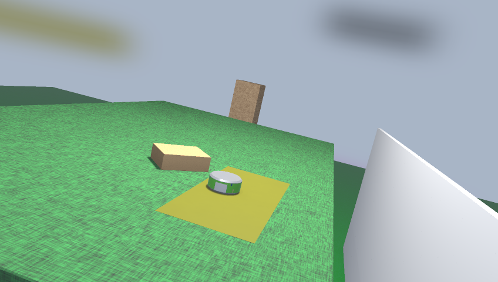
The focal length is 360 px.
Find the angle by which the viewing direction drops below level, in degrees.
10°

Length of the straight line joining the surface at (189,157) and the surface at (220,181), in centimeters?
16.0 centimetres

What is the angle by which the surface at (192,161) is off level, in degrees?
90°

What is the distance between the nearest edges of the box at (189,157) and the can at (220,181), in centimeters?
8.6 centimetres

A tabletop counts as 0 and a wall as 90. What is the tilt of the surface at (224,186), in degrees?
90°

